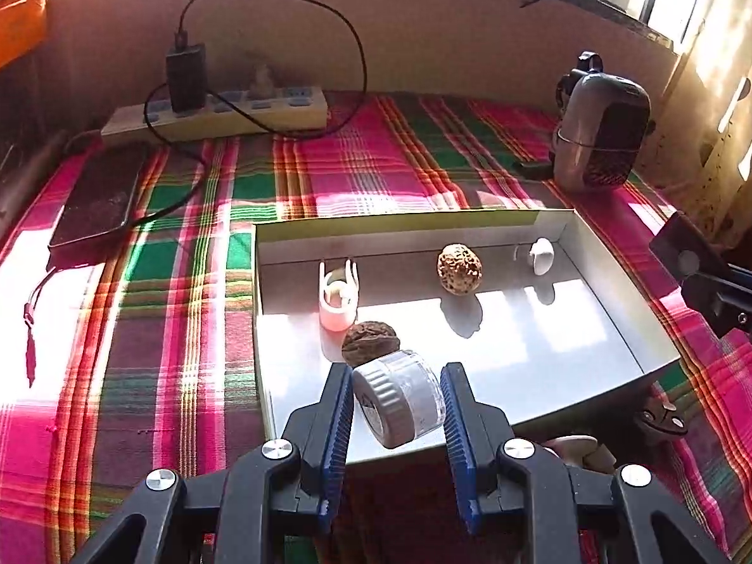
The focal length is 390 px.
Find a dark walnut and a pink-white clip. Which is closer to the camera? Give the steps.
Dark walnut: pixel (368, 341), depth ≈ 19.1 cm
Pink-white clip: pixel (339, 287), depth ≈ 22.2 cm
Depths: 19.1 < 22.2
Closer to the camera: dark walnut
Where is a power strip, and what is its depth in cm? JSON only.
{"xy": [294, 109], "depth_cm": 37.2}
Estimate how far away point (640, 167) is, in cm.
70.9
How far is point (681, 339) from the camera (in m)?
0.257
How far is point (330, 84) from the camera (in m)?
0.479
